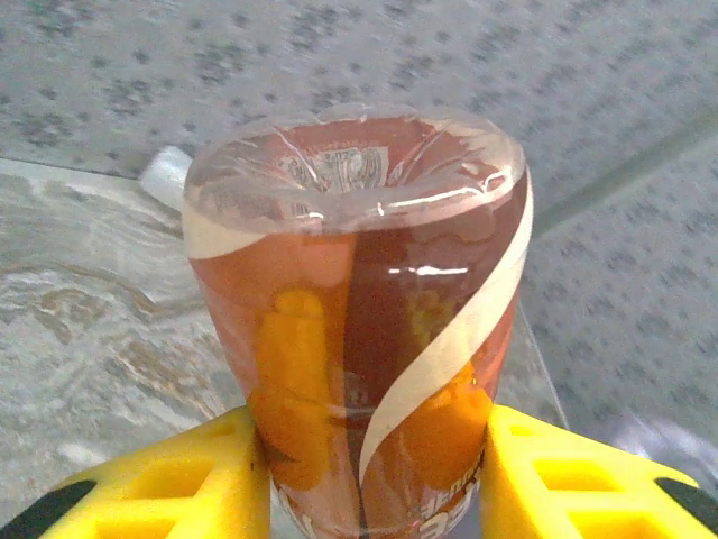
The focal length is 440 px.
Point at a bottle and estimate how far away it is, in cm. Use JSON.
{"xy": [359, 303], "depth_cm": 5.9}
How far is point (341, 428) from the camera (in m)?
0.069
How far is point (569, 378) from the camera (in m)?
0.811
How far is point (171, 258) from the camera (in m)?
0.450
